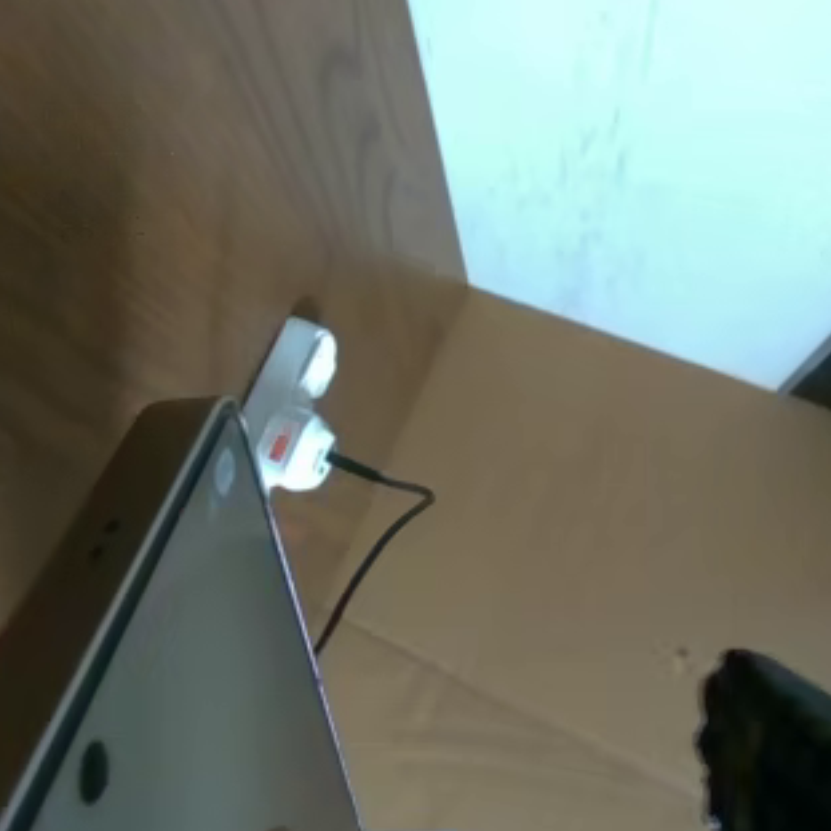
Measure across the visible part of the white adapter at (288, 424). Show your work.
Real size ≈ 11.4 cm
Edges: (286, 487), (292, 319)
Apparent size = √((292 − 286)² + (487 − 319)²) = 168 px
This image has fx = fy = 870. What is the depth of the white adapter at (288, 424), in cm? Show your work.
Distance from the camera = focal length × real size ÷ apparent size = 870 × 11.4 ÷ 168 = 59.0 cm
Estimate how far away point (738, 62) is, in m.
0.491
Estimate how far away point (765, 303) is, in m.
0.744
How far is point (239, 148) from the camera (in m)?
0.449
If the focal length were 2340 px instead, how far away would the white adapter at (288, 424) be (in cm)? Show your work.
Distance from the camera = focal length × real size ÷ apparent size = 2340 × 11.4 ÷ 168 = 158.8 cm
